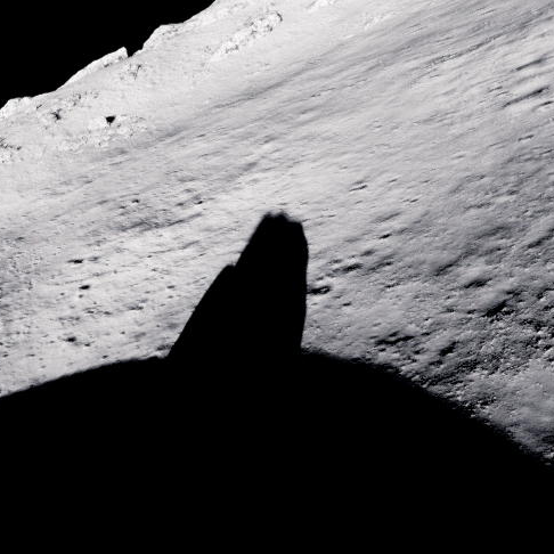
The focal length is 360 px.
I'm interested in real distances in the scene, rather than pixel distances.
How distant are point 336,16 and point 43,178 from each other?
41.5m

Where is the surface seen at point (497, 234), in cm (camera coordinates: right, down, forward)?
(589, -115, 914)

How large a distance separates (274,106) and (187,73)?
27.1m

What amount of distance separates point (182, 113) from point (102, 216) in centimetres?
2281

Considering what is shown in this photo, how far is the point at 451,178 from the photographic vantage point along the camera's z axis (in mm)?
12374

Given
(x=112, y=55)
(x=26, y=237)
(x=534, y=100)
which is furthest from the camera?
(x=112, y=55)

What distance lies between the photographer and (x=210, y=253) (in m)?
17.8

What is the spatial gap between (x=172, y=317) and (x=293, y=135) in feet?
49.8

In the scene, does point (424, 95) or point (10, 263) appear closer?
point (424, 95)

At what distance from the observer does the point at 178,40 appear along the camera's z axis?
5952cm

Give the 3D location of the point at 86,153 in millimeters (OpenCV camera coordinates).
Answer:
(-21305, -14096, 42571)

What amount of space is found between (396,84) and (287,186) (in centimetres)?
1053

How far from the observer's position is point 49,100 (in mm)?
55725

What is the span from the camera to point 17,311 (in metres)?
20.4

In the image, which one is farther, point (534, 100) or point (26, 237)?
point (26, 237)

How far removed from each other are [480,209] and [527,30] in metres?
15.2

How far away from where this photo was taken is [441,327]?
26.3 feet

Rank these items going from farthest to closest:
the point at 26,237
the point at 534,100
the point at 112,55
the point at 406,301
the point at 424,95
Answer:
the point at 112,55, the point at 26,237, the point at 424,95, the point at 534,100, the point at 406,301

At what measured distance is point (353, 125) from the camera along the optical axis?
67.6 feet

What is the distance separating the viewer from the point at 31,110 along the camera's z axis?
54.4 m

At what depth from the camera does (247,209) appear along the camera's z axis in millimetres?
19586

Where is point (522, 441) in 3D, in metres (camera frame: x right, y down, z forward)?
(3.76, 2.50, 5.40)

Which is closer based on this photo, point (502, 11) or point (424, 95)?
point (424, 95)
